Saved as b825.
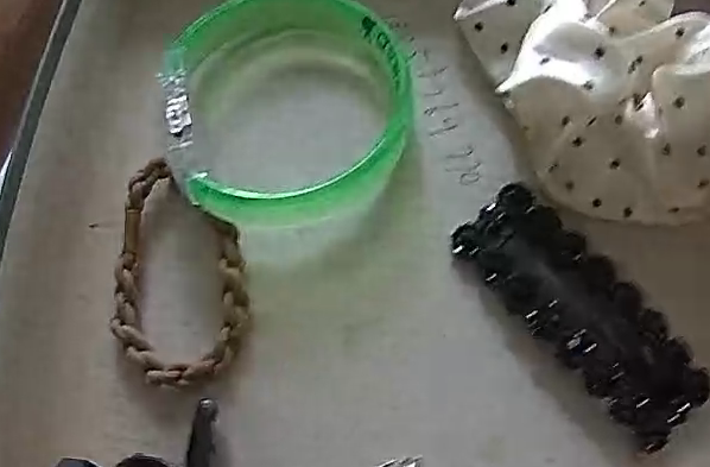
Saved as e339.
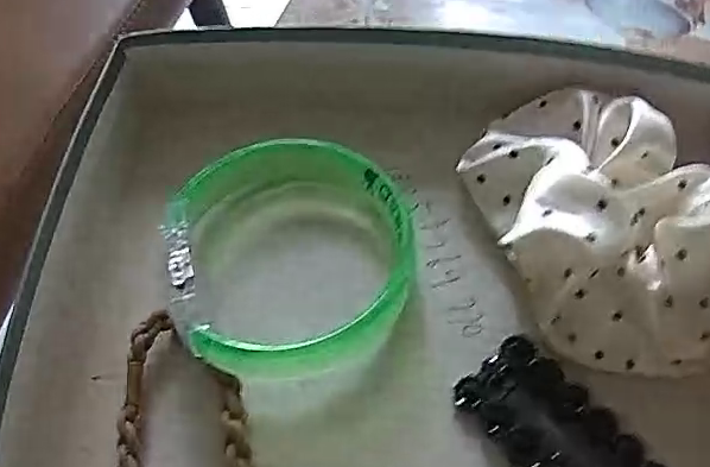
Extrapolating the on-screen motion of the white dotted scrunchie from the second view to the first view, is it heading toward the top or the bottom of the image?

the top

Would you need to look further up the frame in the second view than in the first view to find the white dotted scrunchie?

no

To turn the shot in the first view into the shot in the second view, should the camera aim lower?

no

